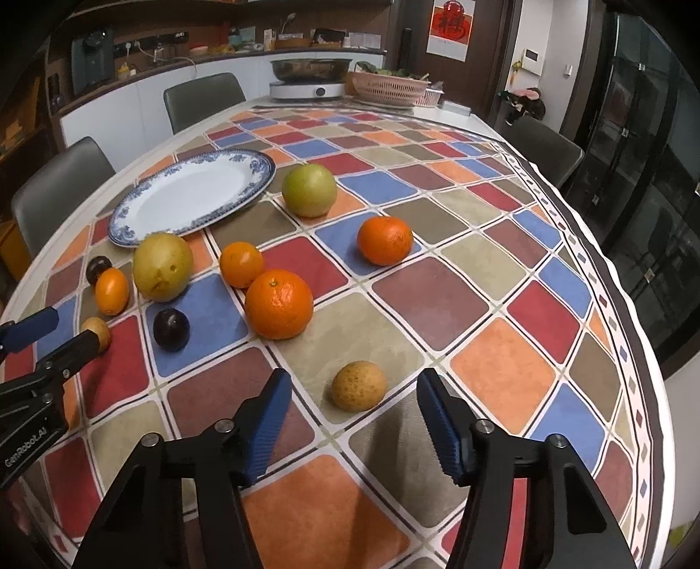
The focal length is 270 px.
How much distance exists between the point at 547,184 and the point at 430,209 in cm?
37.2

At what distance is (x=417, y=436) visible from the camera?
0.127 m

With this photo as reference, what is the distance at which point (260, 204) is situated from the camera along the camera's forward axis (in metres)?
0.248

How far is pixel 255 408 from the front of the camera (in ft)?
0.274

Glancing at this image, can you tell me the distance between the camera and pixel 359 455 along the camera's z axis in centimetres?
11.9

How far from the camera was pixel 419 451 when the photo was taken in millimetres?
121

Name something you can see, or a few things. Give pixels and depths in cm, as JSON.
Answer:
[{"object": "checkered tabletop", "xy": [503, 372], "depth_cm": 15.4}, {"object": "speckled brown fruit", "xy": [359, 385], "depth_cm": 12.3}]

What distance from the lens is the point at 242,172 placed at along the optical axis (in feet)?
0.934

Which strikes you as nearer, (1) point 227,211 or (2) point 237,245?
(2) point 237,245

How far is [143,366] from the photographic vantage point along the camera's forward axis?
5.21 inches

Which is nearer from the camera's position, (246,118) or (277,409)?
(277,409)

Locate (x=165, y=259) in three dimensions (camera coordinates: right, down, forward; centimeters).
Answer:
(-12.0, -2.7, 14.0)

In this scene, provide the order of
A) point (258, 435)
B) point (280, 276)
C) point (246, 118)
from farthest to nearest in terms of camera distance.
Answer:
1. point (246, 118)
2. point (280, 276)
3. point (258, 435)

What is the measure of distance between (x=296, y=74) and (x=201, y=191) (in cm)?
62.7

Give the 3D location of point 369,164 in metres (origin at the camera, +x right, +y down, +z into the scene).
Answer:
(0.020, -0.183, 0.326)

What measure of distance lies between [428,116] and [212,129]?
58.0cm

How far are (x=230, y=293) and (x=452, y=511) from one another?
0.192 metres

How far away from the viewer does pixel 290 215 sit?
0.237 metres
